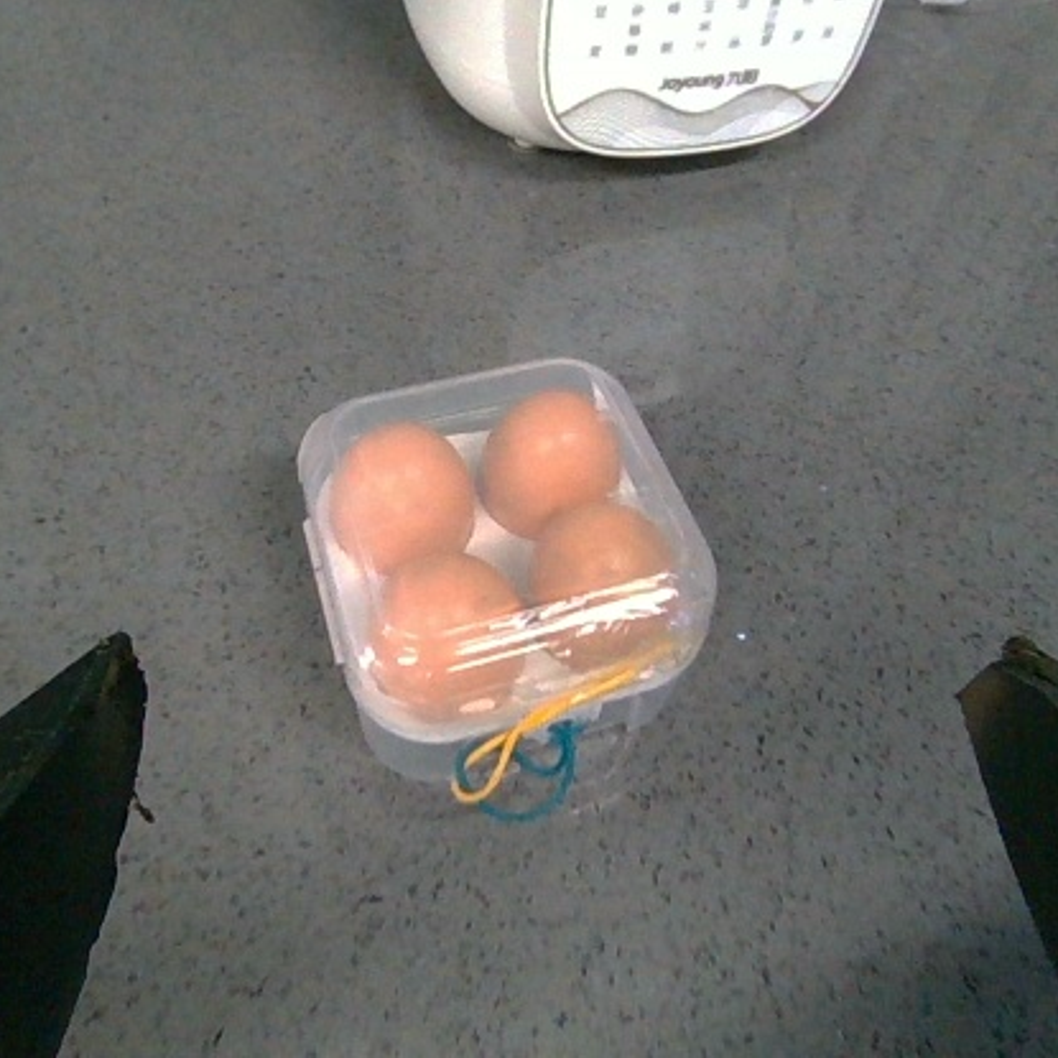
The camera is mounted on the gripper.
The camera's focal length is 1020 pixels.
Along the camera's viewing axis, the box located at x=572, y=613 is 9.8 inches out.
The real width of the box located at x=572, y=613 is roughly 3.9 inches.
